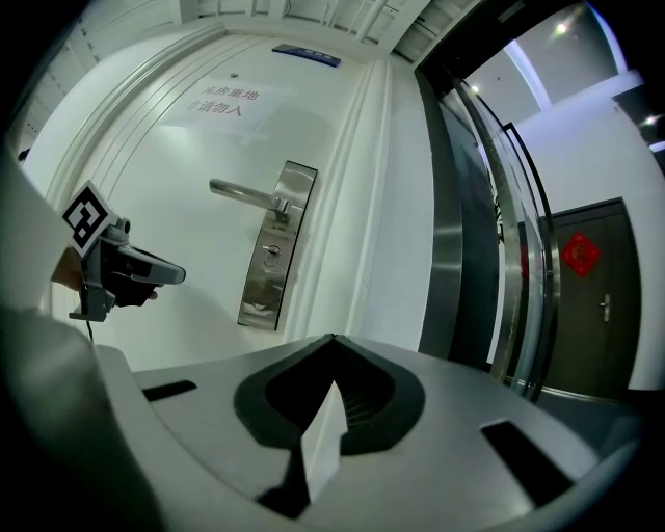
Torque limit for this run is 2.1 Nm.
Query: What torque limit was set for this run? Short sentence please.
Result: The torque limit is set to 2.1 Nm.
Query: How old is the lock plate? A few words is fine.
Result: Can't tell from the photo.
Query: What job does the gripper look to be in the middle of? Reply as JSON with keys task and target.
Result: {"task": "likely approaching a door to operate its handle", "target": "silver lever handle"}
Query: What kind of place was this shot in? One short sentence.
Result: It's indoors, in what looks like an office or hallway area.
Query: Find the difference in distance from the camera, the point at [422, 311] versus the point at [251, 203].
Result: 0.115m
